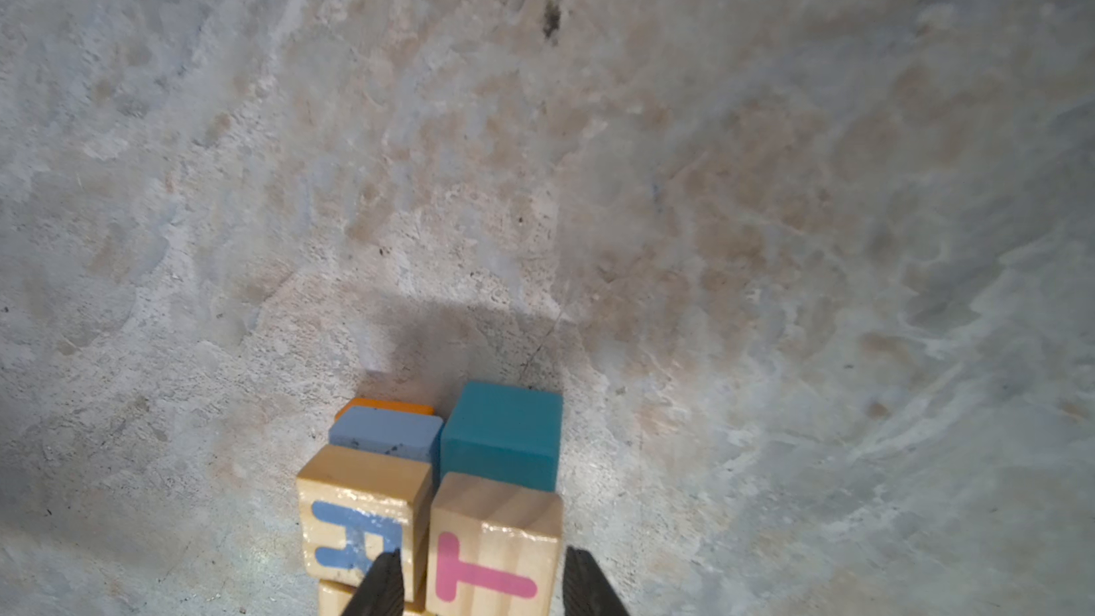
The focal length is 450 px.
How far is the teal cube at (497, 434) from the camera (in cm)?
11.4
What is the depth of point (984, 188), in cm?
9.9
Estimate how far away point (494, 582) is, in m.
0.10
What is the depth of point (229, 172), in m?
0.14
